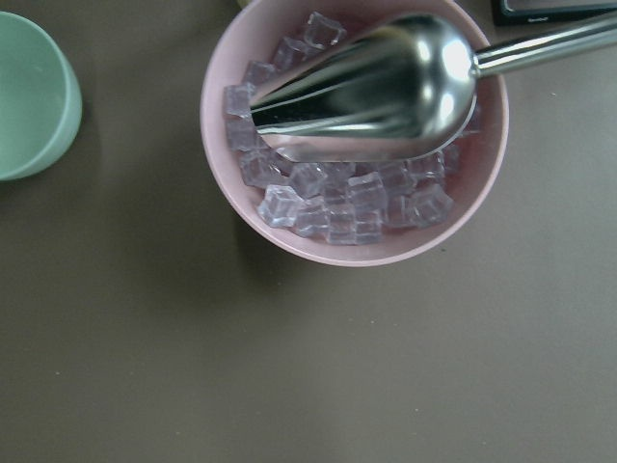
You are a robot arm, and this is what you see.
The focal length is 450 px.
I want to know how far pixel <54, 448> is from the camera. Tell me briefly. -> The camera is separated from pixel <54, 448> by 38.0 cm.
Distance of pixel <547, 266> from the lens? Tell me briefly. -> From where the picture was taken, pixel <547, 266> is about 37.1 cm away.
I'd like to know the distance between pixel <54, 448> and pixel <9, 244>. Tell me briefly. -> The distance separating pixel <54, 448> and pixel <9, 244> is roughly 18.1 cm.
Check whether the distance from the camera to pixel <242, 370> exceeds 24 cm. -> yes
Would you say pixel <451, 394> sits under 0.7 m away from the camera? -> yes
